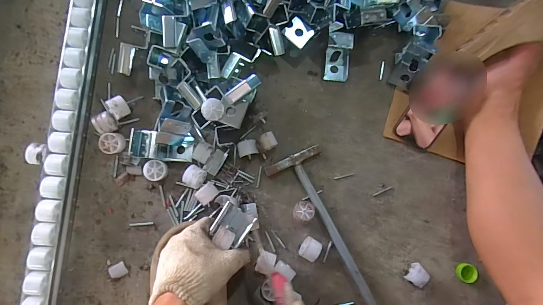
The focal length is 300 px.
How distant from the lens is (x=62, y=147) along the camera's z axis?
0.474 meters

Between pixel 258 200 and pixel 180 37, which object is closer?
pixel 180 37

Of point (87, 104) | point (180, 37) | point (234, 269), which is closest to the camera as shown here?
point (234, 269)

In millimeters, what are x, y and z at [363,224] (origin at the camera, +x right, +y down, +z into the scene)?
(161, 126, 529)

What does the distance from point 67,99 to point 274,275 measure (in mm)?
422

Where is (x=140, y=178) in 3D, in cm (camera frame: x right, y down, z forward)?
(-22.3, 4.5, 51.5)

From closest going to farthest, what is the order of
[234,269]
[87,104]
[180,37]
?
[234,269]
[180,37]
[87,104]

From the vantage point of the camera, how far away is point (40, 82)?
52.4 centimetres

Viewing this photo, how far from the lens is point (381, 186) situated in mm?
543

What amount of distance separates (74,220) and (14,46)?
32.1cm

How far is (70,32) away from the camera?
49.9cm

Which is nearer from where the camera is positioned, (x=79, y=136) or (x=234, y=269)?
(x=234, y=269)

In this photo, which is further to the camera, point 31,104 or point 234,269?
point 31,104

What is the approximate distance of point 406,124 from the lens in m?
0.535

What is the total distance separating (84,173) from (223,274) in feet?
1.044

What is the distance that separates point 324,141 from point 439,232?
261 millimetres

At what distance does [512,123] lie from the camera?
1.625ft

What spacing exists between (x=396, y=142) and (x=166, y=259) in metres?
0.429

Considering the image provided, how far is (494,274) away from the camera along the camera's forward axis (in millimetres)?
452

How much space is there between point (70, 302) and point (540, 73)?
0.850m

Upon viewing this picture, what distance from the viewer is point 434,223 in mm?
538

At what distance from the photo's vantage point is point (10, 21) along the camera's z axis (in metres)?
0.529

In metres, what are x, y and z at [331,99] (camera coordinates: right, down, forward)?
(0.111, -0.098, 0.559)
